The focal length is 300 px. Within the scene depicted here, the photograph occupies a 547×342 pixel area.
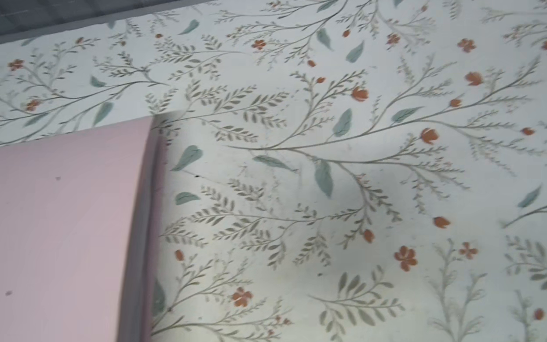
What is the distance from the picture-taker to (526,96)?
0.817 ft

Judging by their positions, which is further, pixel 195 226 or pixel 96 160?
pixel 96 160

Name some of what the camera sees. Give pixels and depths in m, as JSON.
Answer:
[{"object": "folder", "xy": [9, 281], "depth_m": 0.243}]

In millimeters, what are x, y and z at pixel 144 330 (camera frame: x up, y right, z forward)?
(-114, -96, 226)

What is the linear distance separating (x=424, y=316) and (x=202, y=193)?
20.0 cm

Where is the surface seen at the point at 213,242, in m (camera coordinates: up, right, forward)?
(-0.056, -0.049, 0.247)

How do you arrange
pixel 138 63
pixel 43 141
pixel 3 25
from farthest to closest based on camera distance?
pixel 3 25 > pixel 138 63 > pixel 43 141

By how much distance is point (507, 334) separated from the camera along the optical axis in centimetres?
17.6

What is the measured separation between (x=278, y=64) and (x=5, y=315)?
30.2 cm

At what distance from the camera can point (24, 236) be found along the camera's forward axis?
0.26 metres

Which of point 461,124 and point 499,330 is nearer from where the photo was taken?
point 499,330

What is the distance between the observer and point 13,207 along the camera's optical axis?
273mm

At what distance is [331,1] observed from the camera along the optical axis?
348mm

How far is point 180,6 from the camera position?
1.305 feet

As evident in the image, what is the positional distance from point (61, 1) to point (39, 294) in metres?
0.37

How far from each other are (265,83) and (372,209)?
163mm

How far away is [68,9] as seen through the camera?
0.44 m

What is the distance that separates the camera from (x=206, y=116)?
308mm
